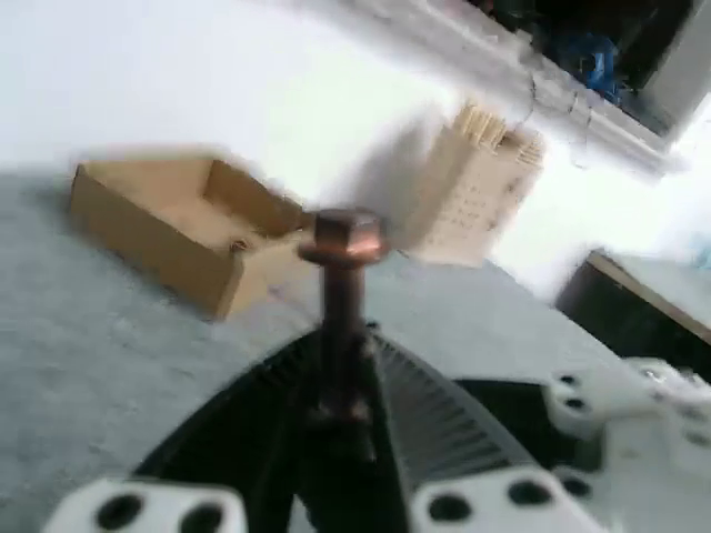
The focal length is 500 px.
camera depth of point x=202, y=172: 485 millimetres.
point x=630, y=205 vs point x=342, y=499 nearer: Point x=342, y=499.
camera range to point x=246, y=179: 470 millimetres.
